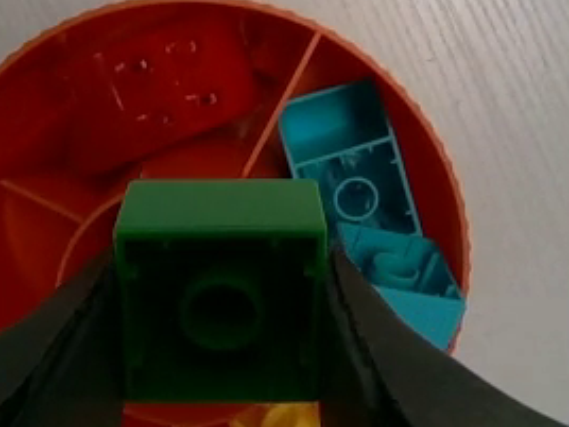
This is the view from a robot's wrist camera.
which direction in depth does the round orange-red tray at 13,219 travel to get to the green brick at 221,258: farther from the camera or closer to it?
closer
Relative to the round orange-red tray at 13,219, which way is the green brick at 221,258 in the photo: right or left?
right
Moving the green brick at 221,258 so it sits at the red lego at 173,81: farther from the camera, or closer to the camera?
farther
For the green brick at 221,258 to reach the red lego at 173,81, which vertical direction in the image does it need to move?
up
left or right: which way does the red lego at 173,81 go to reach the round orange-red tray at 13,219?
left
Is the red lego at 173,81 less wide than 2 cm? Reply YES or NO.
NO
